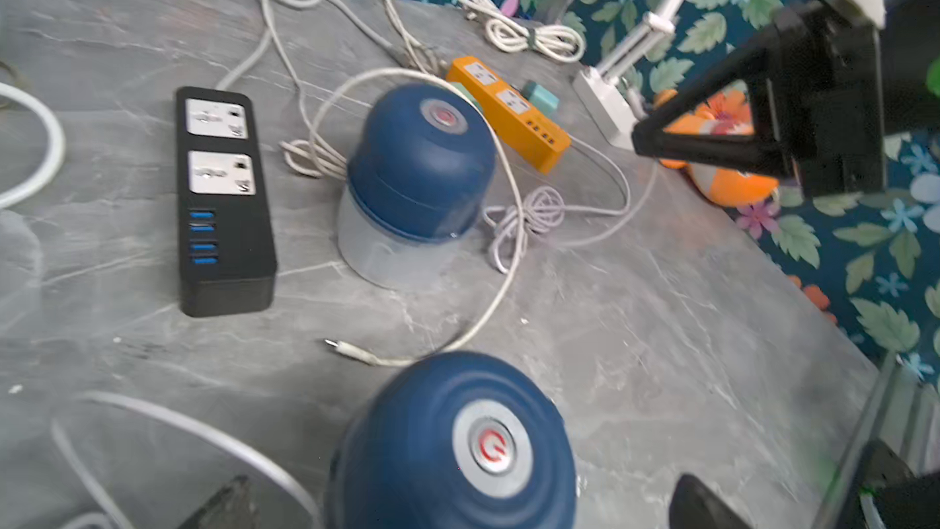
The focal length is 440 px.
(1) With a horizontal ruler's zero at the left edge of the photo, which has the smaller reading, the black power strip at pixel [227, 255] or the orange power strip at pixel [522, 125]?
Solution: the black power strip
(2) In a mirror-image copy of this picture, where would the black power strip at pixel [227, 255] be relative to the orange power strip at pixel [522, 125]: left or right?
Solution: right
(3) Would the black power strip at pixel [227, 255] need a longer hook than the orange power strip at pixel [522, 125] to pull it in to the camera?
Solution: no
